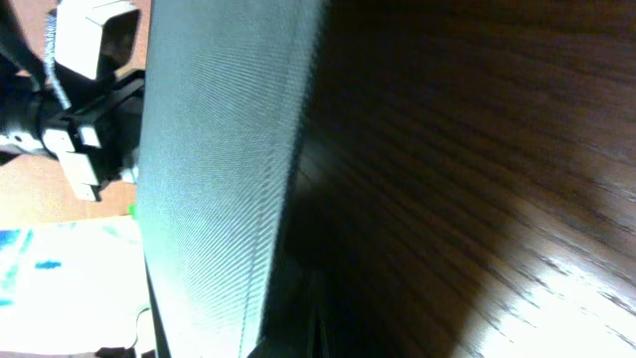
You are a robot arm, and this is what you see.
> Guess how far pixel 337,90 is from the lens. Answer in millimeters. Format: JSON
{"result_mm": 150}
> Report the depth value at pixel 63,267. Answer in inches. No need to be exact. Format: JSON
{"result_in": 38}
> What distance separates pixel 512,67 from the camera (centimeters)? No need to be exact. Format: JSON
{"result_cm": 9}
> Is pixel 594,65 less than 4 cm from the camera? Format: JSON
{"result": false}
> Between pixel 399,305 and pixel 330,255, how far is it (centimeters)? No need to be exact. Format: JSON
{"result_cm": 5}
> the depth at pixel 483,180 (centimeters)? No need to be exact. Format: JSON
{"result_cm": 10}
